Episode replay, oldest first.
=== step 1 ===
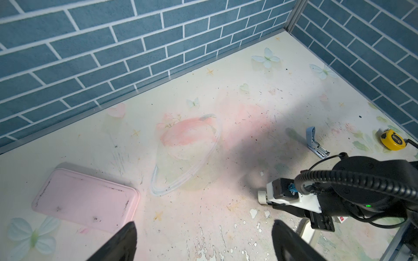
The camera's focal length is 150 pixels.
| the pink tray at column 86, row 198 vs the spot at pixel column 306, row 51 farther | the spot at pixel column 306, row 51 |
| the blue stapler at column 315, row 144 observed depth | 0.441 m |
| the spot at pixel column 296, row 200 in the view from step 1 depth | 0.242 m |
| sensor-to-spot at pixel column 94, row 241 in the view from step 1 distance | 0.316 m |
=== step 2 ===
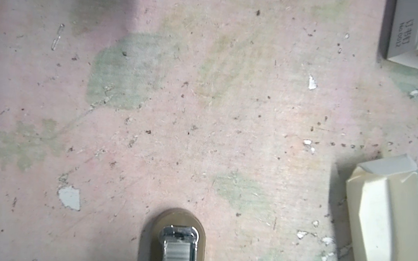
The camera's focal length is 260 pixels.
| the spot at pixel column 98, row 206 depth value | 0.122 m |
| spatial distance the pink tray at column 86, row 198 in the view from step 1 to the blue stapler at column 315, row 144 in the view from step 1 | 0.614 m |
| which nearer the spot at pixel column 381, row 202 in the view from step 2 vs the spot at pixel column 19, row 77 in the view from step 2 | the spot at pixel column 19, row 77 in the view from step 2 |
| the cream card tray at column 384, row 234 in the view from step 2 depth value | 0.141 m |
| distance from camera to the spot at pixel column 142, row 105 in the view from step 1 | 0.457 m |
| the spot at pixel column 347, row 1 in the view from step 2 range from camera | 0.159 m |
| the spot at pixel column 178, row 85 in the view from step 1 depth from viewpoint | 0.499 m |
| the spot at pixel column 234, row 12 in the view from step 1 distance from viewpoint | 0.489 m |
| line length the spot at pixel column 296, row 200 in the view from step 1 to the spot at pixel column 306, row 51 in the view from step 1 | 0.672 m |
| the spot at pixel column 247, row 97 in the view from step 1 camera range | 0.508 m |
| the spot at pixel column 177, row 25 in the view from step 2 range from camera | 0.137 m |
